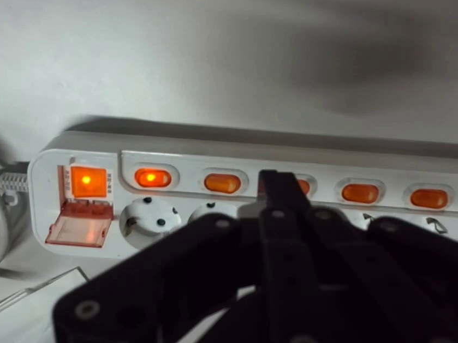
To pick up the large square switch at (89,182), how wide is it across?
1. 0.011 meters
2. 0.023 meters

2

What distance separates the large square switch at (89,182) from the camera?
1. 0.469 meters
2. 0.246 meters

2

